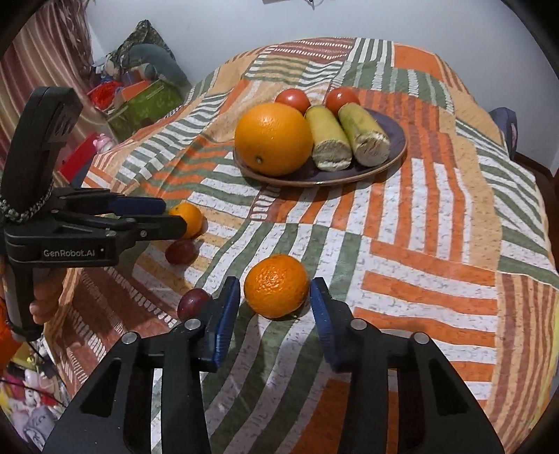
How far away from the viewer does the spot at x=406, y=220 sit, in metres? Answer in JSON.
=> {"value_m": 0.137}
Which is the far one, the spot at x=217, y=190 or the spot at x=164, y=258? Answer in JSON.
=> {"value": "spot at x=217, y=190"}
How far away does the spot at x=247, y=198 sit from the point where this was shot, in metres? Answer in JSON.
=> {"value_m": 0.204}
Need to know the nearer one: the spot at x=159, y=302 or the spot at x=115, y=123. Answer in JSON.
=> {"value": "spot at x=159, y=302"}
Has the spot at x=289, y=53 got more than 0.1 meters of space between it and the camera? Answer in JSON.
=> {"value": true}
